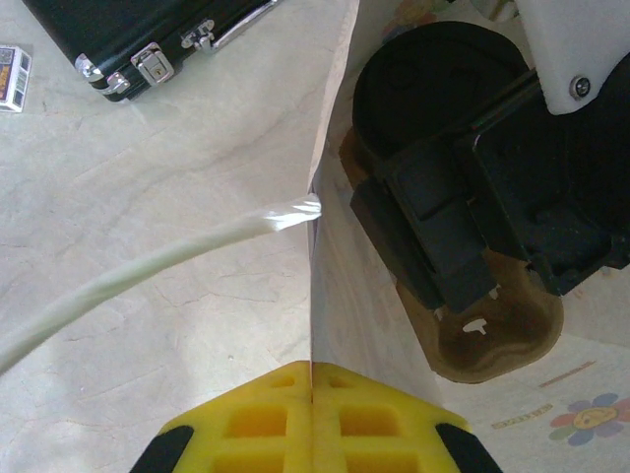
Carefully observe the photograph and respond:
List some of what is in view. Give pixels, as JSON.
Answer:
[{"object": "brown cardboard carrier", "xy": [502, 345]}, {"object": "bag", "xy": [345, 271]}]

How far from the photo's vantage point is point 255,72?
1.234 feet

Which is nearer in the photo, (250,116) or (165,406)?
(165,406)

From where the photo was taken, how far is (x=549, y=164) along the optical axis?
11.3 centimetres

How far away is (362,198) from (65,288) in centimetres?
33.6

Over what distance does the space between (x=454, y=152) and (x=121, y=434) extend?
1.193 ft

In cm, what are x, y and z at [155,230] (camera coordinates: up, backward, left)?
(0.7, -36.0, 14.4)

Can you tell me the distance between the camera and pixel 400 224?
13.6 centimetres

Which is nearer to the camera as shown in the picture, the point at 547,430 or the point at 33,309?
the point at 547,430

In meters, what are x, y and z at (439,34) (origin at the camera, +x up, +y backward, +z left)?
(0.104, -0.196, -0.067)

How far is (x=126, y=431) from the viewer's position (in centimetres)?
33.8

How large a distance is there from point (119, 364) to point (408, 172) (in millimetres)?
330

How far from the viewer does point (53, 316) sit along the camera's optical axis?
35.4cm

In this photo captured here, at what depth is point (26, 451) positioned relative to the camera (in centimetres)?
33.9

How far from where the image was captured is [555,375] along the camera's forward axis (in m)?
0.33

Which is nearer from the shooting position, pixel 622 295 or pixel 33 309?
pixel 622 295

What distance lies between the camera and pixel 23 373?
348mm

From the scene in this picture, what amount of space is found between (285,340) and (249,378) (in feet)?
0.15
